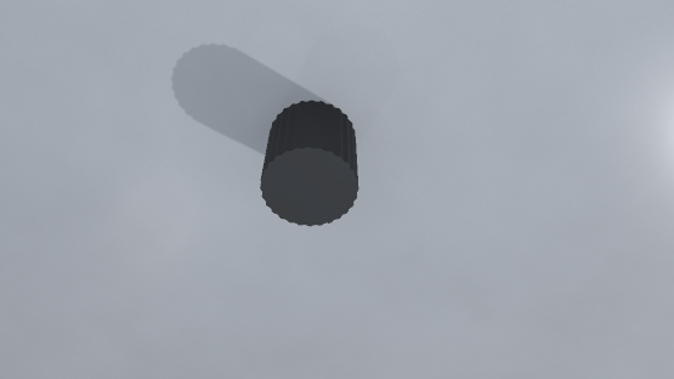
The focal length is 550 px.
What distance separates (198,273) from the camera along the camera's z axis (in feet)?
0.776

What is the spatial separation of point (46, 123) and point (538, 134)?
0.173 meters

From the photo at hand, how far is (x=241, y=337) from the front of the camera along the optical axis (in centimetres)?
26.2

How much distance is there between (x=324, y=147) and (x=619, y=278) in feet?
0.501

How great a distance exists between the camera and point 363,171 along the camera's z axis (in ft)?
0.671

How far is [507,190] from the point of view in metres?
0.210

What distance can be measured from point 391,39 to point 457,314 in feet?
0.442

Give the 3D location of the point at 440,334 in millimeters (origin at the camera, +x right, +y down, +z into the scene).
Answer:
(48, 68, 260)

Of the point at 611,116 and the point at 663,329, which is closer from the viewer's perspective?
the point at 611,116

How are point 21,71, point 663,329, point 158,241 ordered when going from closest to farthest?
point 21,71 → point 158,241 → point 663,329

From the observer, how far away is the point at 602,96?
7.33 inches

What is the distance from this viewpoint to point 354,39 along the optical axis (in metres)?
0.174

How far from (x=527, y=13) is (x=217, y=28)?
0.314ft

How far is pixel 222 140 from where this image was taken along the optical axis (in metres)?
0.196

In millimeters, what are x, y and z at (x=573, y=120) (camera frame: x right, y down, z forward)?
(82, -24, 192)

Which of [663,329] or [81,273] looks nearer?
[81,273]

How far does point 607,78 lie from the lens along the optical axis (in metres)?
0.182
